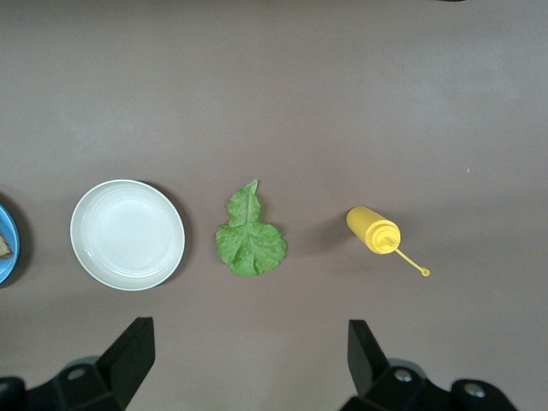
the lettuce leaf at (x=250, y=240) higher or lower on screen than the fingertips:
higher
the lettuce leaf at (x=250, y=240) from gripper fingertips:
41.4 cm
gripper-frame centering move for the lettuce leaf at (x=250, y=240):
left by 3.0 cm / down by 4.6 cm
